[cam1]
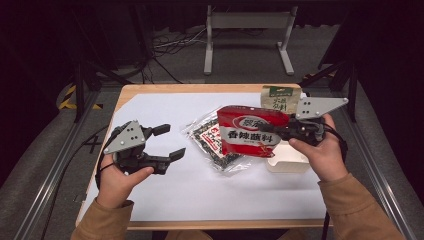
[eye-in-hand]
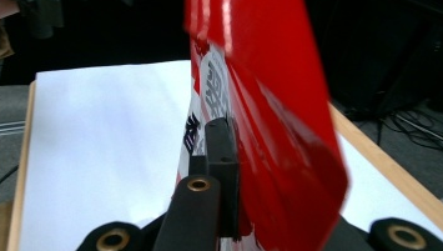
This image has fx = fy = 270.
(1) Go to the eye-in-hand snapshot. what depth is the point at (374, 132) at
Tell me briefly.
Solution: The camera is 164.4 centimetres from the point at (374, 132).
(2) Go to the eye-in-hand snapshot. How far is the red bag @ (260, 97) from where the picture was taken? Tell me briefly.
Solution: The camera is 6.7 centimetres from the red bag @ (260, 97).
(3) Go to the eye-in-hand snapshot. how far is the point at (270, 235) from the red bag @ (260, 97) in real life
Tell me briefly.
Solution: Roughly 3.4 centimetres.
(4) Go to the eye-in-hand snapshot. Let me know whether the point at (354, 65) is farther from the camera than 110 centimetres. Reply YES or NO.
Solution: YES
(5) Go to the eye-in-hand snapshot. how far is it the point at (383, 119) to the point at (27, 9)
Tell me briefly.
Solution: 195.5 centimetres or so.
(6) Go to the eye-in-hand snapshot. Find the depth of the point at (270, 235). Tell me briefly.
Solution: That's 6.8 centimetres.
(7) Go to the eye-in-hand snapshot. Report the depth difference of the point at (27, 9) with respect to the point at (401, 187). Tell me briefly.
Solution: Around -24.1 centimetres, I think.
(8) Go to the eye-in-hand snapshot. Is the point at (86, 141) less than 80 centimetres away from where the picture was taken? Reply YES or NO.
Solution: YES
